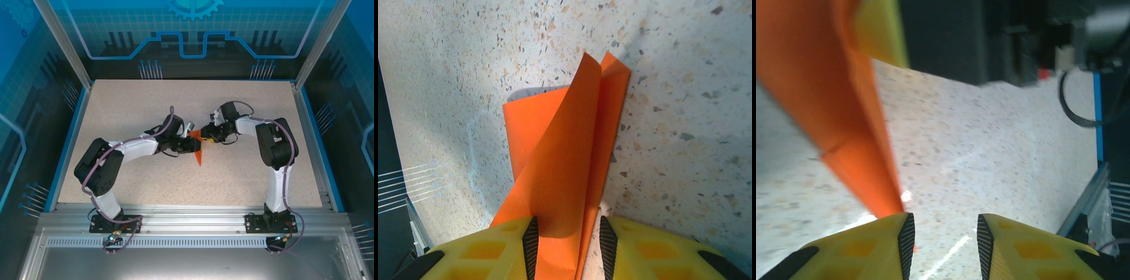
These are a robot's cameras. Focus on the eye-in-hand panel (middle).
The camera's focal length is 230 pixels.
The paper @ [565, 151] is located 1.4 inches from the end effector's fingertips.
